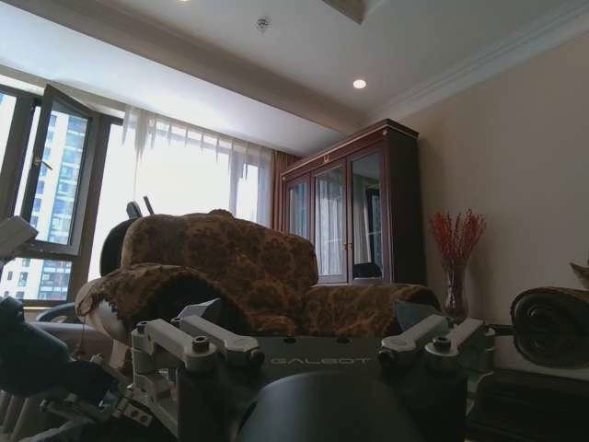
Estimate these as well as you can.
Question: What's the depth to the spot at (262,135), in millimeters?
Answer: roughly 3739 mm

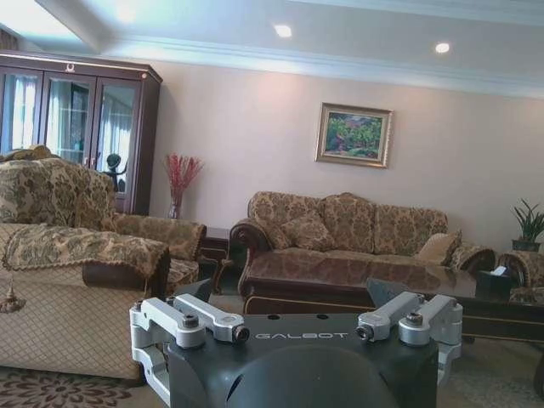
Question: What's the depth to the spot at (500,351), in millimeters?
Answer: roughly 2227 mm

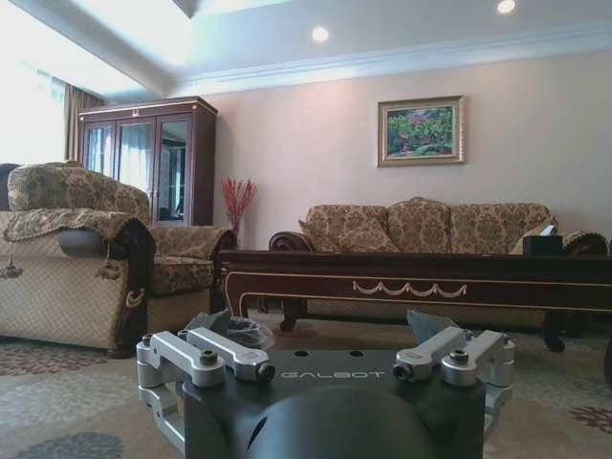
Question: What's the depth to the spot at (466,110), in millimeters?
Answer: roughly 3388 mm

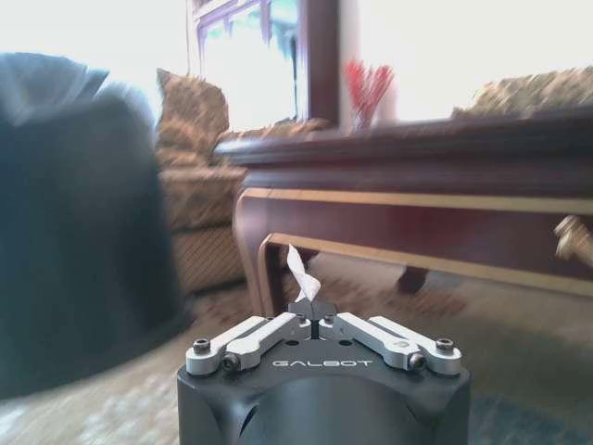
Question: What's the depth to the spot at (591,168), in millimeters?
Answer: roughly 358 mm

